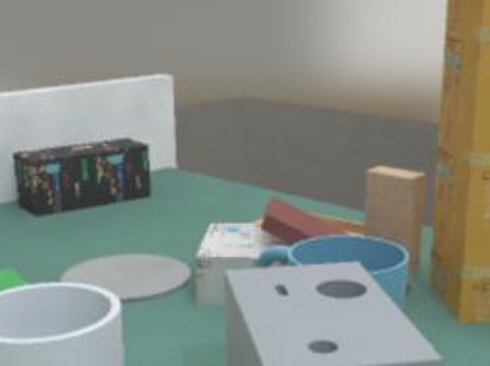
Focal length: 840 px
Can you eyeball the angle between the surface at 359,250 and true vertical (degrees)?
About 1 deg.
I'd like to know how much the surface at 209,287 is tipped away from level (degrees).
About 90 deg.
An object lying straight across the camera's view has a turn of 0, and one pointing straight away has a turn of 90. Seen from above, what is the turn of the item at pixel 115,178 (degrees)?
About 35 deg.
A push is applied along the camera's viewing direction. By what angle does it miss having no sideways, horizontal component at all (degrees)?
About 76 deg.
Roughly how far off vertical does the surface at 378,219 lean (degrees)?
About 0 deg.
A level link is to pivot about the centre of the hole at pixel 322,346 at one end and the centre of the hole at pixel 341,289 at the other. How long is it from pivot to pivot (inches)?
About 3 inches.
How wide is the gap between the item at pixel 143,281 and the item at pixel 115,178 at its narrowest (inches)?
About 6 inches.
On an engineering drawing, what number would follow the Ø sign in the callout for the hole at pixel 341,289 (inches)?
About 1 inch.
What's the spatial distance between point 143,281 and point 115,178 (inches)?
About 10 inches.
